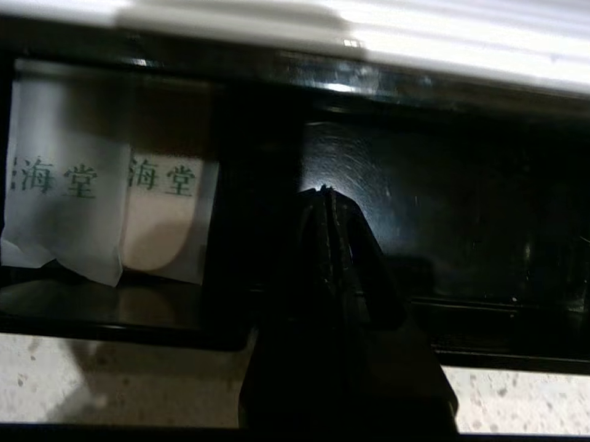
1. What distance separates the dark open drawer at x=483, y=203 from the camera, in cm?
About 14.2 centimetres
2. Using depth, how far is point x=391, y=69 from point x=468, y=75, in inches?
About 0.6 inches
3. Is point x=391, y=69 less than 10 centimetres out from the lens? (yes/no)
Yes
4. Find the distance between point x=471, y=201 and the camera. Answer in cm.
About 14.2 centimetres
